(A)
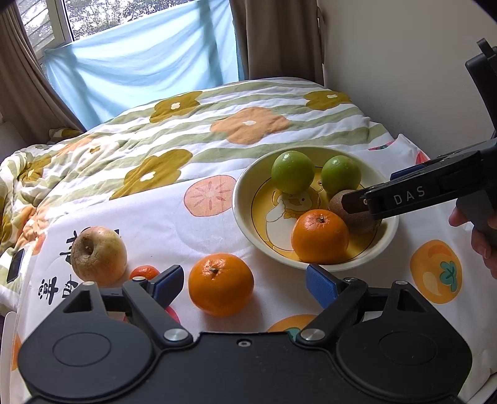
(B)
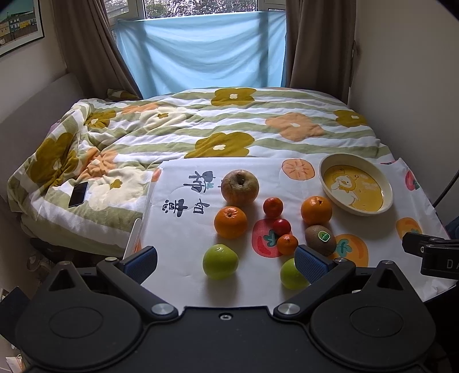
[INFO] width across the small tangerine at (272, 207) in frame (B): 3.9 centimeters.
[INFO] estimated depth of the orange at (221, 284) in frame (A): 18.9 centimeters.
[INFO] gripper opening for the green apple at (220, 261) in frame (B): 5.2 centimeters.
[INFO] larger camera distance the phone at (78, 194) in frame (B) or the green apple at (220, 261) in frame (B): The phone.
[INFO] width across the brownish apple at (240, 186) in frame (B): 7.3 centimeters.
